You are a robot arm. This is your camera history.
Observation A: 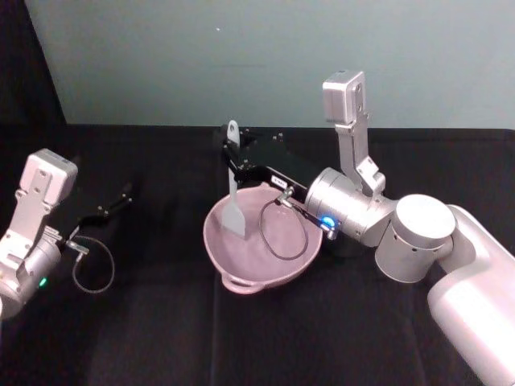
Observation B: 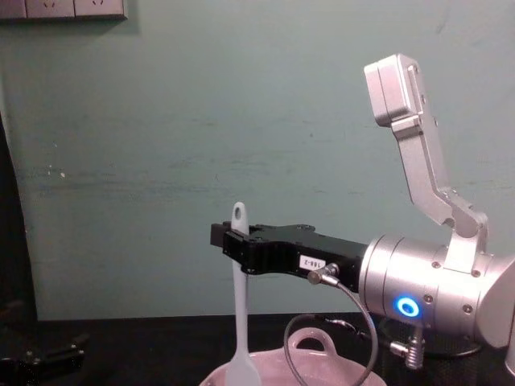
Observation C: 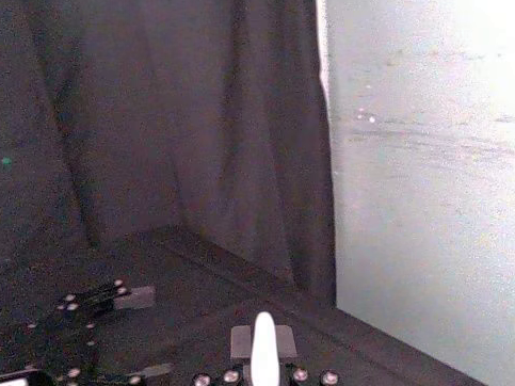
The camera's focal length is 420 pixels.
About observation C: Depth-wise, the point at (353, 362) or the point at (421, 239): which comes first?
The point at (353, 362).
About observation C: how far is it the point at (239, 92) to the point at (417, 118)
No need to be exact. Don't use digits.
Thirty-two centimetres.
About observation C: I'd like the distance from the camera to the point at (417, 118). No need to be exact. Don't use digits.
Seventy-one centimetres.
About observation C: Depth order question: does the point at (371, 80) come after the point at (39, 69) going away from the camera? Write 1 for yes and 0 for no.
1
